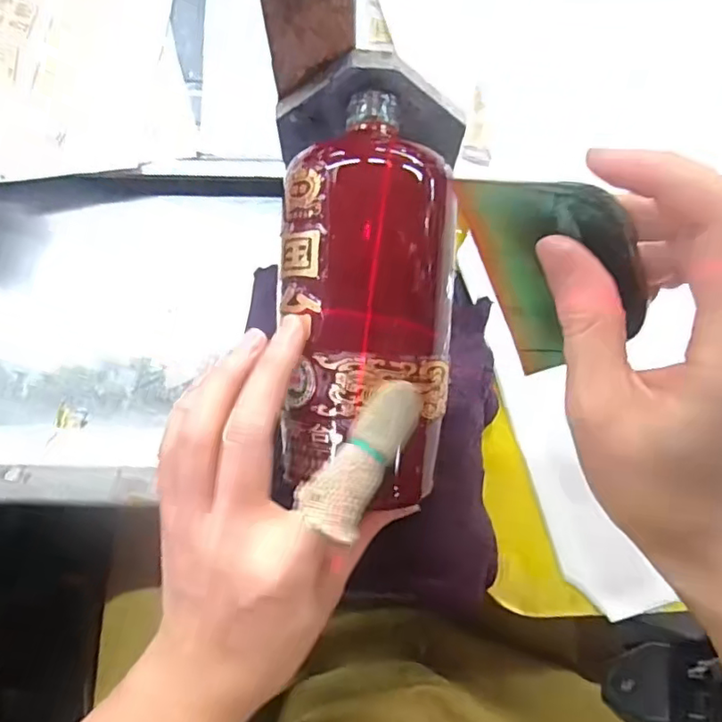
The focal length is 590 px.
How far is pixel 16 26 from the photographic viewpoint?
0.40m

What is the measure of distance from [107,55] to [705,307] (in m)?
0.41

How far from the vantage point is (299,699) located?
36.5cm

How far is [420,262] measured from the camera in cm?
27.0

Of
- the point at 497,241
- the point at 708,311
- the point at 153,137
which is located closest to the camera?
the point at 708,311

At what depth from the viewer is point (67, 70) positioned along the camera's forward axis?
39.9 centimetres

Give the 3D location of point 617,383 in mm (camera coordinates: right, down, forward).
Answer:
(86, 8, 196)

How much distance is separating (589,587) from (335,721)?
0.17 metres

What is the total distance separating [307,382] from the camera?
0.26 meters

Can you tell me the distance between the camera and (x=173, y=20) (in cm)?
41.6

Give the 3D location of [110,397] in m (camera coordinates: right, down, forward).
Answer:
(-0.155, 0.022, 0.363)

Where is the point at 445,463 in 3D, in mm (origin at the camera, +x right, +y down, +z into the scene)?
(44, 54, 308)

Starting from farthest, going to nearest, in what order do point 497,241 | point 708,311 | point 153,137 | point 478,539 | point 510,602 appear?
1. point 153,137
2. point 510,602
3. point 478,539
4. point 497,241
5. point 708,311

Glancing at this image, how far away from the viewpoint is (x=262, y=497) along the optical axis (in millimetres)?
241

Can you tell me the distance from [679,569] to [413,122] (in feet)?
0.76

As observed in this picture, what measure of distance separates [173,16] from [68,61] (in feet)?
0.26

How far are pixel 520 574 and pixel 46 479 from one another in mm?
284

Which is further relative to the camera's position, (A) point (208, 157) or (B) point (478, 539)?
(A) point (208, 157)

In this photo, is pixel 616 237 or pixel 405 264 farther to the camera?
pixel 405 264

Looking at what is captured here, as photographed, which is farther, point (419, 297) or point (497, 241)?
point (419, 297)

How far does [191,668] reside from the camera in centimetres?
24.2

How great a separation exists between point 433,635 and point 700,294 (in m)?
0.34

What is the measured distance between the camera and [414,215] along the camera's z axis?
265 mm
